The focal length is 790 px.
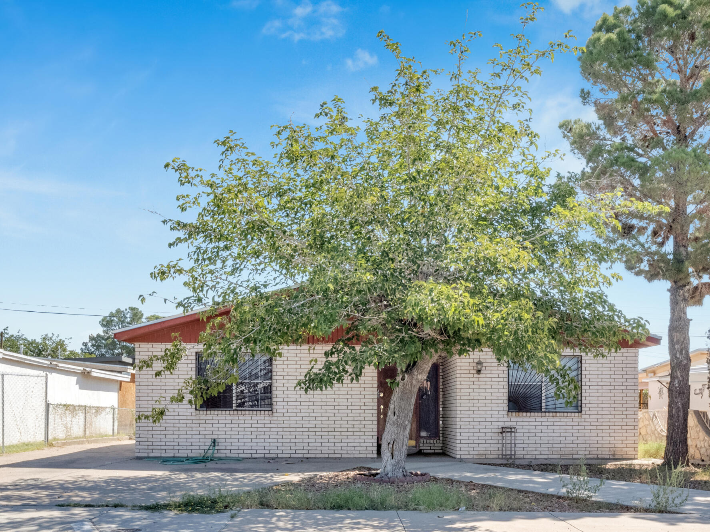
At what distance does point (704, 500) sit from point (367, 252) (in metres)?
5.76

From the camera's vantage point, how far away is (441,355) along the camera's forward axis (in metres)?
15.1

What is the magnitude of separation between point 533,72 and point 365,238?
141 inches

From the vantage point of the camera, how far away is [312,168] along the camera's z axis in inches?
442

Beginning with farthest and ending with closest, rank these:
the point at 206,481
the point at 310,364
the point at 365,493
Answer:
the point at 310,364, the point at 206,481, the point at 365,493

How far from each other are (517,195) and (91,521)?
679 cm

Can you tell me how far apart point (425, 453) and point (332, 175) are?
8593 mm

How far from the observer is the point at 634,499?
10.5 m

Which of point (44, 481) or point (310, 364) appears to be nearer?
point (44, 481)

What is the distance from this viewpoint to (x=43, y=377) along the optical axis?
22458mm

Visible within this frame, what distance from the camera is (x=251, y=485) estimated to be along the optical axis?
11.6 metres

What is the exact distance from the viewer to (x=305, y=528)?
836 cm

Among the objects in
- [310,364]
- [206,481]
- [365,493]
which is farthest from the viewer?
[310,364]

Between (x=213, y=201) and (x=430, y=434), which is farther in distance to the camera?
(x=430, y=434)

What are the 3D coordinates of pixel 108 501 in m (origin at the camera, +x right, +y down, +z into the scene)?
(-3.06, 2.94, 10.04)

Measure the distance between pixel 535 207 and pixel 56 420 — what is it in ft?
52.3

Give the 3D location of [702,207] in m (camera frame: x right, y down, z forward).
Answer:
(6.64, -1.12, 14.72)

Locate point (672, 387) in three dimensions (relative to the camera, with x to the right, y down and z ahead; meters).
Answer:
(6.28, 2.42, 15.27)

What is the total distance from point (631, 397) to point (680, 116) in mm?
5818

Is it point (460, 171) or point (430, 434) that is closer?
point (460, 171)

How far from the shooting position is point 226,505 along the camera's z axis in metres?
9.66

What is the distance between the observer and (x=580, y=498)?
10384mm

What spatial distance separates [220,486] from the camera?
11.5m
